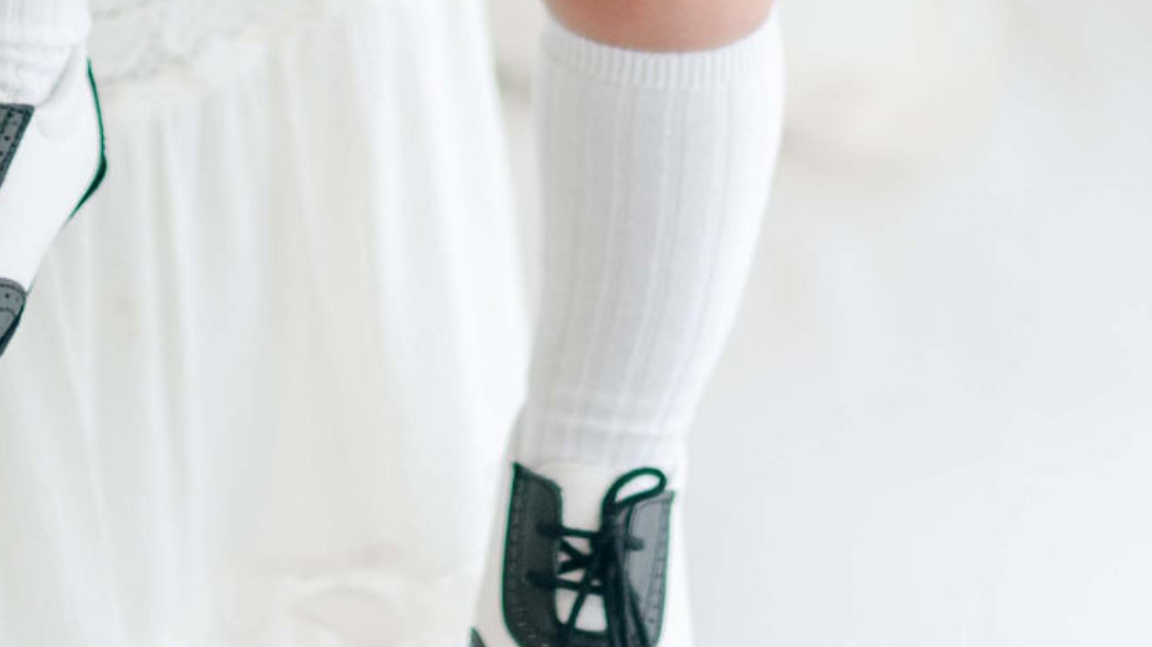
<question>What's the camera depth reading for the white knee sock located at (641, 237)?</question>
<answer>34.4 inches</answer>
<question>Does the white knee sock located at (641, 237) measure wider than 4 inches across? Yes or no?</question>
<answer>no</answer>
